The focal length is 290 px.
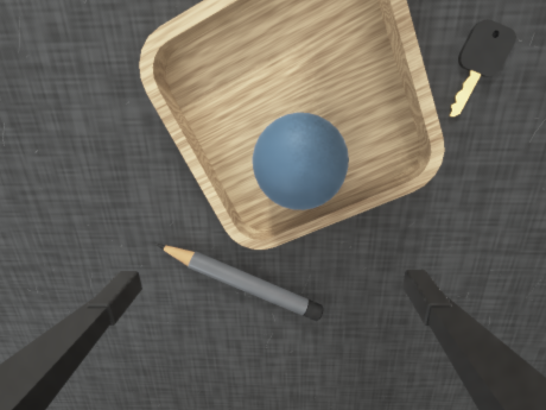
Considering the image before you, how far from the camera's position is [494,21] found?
164 millimetres

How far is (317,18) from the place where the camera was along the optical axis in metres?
0.171

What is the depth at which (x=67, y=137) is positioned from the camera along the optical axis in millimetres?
210

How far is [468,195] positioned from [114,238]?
0.272 metres

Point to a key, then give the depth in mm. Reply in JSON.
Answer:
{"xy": [482, 56], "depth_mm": 170}

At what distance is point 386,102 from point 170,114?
13.6 centimetres

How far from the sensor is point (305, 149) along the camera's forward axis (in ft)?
0.468

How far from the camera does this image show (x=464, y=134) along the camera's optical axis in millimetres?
188

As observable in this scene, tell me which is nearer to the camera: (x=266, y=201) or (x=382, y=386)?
(x=266, y=201)

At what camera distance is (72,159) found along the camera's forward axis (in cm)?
21.5

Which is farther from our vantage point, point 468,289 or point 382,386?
point 382,386

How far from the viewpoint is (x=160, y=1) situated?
0.582ft

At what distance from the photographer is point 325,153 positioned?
0.145 meters

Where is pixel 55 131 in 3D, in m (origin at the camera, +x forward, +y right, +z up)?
(0.209, -0.153, 0.052)

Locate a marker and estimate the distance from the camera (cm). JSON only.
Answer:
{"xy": [246, 282], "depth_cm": 22.4}

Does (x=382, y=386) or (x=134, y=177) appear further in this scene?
(x=382, y=386)

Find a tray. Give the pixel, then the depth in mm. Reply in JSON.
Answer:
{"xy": [287, 69], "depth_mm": 181}

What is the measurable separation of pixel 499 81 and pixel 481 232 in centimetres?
10.5

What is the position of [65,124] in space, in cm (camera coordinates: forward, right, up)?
(20.7, -14.4, 5.6)

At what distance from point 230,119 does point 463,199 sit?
0.175m

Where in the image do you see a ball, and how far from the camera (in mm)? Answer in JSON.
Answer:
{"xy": [300, 161], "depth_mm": 143}
